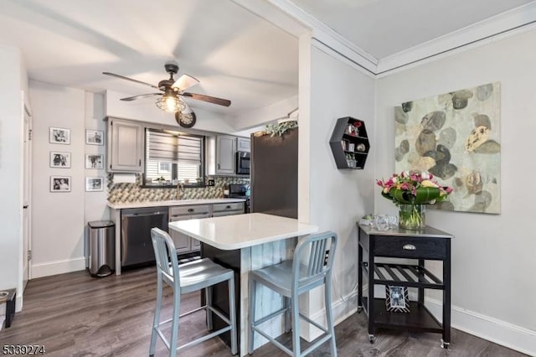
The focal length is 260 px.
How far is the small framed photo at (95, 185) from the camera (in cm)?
372.7
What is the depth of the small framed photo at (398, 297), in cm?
226.2
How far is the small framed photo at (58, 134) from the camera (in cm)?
347.7
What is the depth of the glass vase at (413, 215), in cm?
208.0
